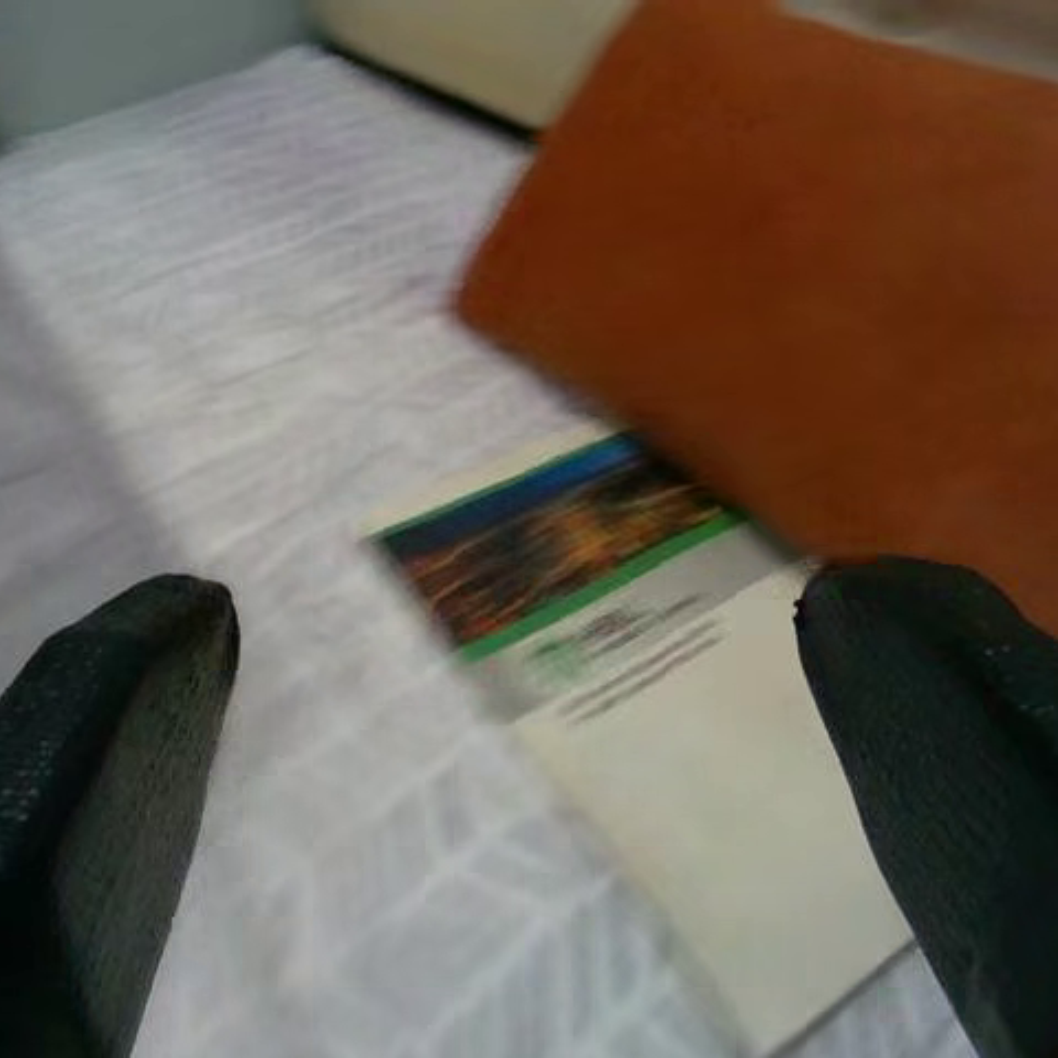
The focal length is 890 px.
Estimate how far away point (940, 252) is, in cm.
36.9
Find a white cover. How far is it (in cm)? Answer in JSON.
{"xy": [236, 252], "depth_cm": 67.8}
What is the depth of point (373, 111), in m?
0.840
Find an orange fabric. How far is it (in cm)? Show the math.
Position in the image: (854, 265)
Edge pixels: (793, 538), (1023, 78)
Size in the image = sqrt((1023 - 793)^2 + (538 - 78)^2) = 514 px
Real size: about 22.5 cm
Distance = focal length * real size / size in the image = 890 * 22.5 / 514 = 39.0 cm
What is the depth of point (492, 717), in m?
0.378
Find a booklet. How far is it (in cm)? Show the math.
Position in the image: (613, 607)
Edge pixels: (519, 459), (885, 961)
Size in the image = sqrt((885 - 519)^2 + (961 - 459)^2) = 621 px
Real size: about 28.4 cm
Distance = focal length * real size / size in the image = 890 * 28.4 / 621 = 40.7 cm
